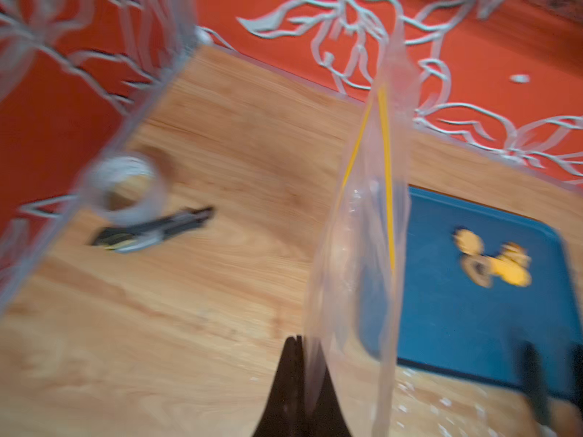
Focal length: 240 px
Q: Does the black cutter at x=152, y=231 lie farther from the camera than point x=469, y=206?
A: No
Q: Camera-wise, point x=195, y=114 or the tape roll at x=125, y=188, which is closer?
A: tape roll at x=125, y=188
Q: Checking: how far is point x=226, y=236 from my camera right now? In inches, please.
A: 14.9
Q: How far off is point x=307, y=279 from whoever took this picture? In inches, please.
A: 14.5
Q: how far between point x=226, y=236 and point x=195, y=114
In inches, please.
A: 8.9
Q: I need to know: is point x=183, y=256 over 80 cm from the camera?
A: No
